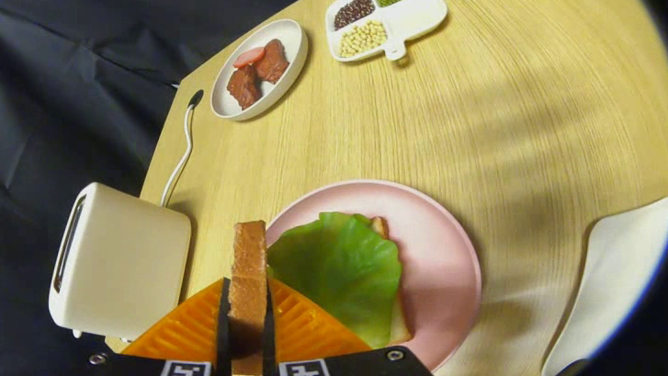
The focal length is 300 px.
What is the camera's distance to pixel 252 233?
143mm

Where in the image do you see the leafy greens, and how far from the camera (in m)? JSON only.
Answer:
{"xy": [342, 263], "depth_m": 0.215}

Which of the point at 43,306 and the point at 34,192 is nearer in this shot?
the point at 43,306

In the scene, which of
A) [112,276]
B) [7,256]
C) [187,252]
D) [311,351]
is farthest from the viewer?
[7,256]

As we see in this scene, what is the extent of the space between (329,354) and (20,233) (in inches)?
38.40

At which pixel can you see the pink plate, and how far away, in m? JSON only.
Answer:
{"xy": [441, 249], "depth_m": 0.194}

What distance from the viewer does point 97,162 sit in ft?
2.45

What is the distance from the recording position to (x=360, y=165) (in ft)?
0.92

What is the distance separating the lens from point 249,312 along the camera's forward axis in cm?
11.1

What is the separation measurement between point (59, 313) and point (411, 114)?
1.402ft

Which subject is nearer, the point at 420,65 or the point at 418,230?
the point at 418,230

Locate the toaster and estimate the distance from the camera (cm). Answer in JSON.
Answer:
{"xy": [119, 269], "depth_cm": 26.4}

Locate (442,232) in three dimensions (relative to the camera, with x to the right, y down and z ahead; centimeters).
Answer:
(7.5, 3.4, 19.3)

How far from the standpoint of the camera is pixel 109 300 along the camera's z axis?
0.24 meters

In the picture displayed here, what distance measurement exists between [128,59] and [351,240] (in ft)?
3.29

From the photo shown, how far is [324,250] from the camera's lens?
0.734 ft

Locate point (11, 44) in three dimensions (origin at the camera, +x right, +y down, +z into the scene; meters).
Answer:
(-1.080, -0.571, 0.457)

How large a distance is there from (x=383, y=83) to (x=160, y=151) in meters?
0.53

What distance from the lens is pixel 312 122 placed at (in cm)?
33.7

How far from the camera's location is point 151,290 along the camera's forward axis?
290 millimetres
